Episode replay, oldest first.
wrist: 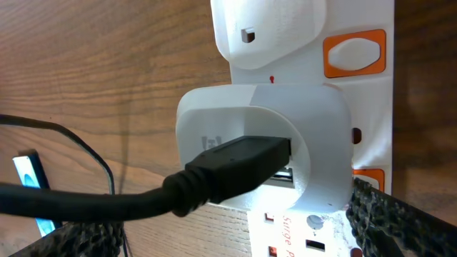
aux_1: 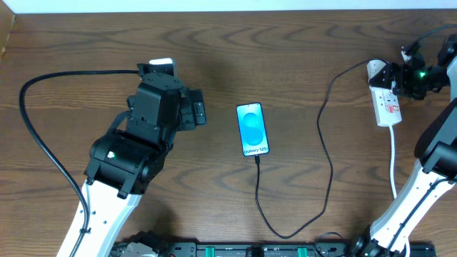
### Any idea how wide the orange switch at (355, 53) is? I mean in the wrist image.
About 0.6 inches

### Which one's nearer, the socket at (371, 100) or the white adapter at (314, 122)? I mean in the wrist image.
The white adapter

